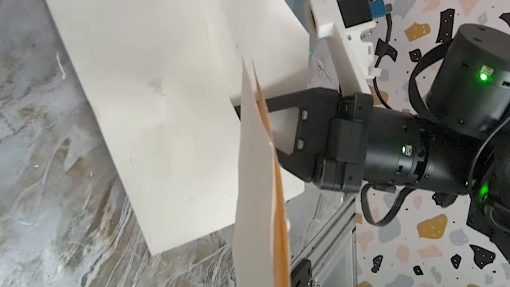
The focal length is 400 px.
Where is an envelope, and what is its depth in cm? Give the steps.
Location: (165, 5)
Edges: (88, 99), (292, 14)
Apparent size = sqrt((292 - 88)^2 + (99 - 14)^2) = 221 px
True size: about 15.5 cm
Distance = focal length * true size / apparent size = 400 * 15.5 / 221 = 28.1 cm
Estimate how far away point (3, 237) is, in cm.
24.6
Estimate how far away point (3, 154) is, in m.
0.243
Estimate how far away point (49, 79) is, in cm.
26.5
